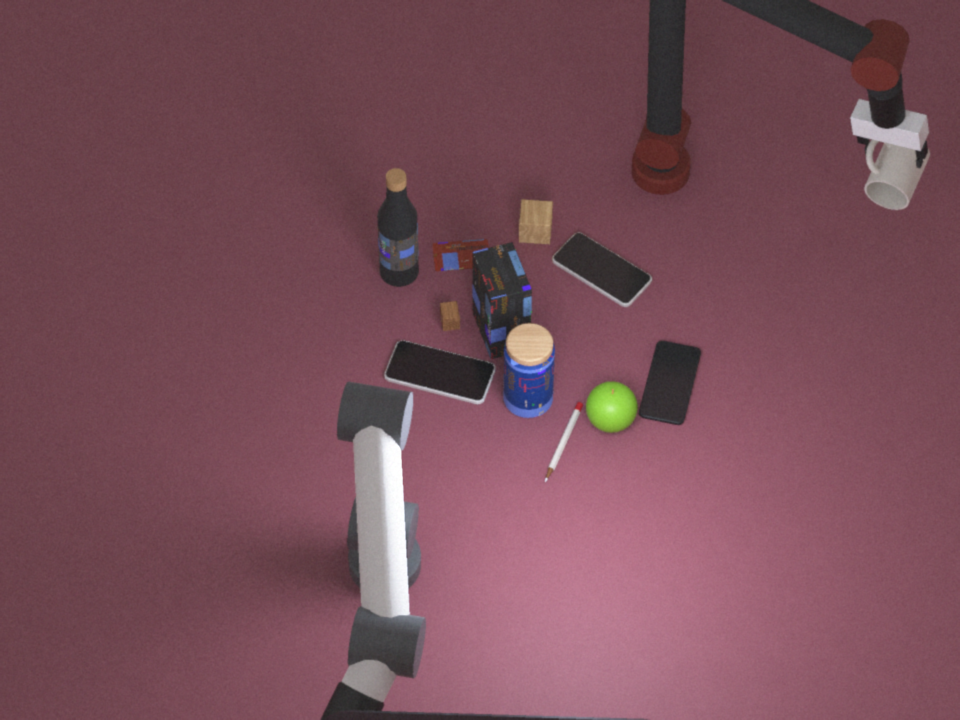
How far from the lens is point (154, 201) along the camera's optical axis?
4.649m

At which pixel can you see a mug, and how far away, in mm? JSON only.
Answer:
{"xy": [892, 175], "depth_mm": 4470}

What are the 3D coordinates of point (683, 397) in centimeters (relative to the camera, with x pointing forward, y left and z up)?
(442.7, -30.1, -5.5)

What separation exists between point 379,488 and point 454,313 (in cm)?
67.1

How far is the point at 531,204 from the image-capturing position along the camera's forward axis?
458.5 centimetres

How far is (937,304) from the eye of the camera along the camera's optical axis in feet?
14.883

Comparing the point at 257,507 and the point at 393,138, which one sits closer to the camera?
the point at 257,507

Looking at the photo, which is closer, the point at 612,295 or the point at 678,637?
the point at 678,637

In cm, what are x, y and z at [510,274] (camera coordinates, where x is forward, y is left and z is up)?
(437.8, -4.5, 12.5)

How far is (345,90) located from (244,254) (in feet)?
1.180

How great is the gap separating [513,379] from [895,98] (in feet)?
2.250

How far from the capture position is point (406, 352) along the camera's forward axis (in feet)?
14.677

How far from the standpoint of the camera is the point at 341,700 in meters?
3.791

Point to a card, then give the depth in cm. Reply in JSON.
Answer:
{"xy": [456, 254], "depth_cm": 458.9}

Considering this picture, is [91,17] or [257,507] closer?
[257,507]

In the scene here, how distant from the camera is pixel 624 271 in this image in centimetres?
456.1

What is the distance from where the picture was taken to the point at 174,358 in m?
4.477

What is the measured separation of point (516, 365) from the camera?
4.312 metres

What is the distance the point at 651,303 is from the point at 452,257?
1.031 feet
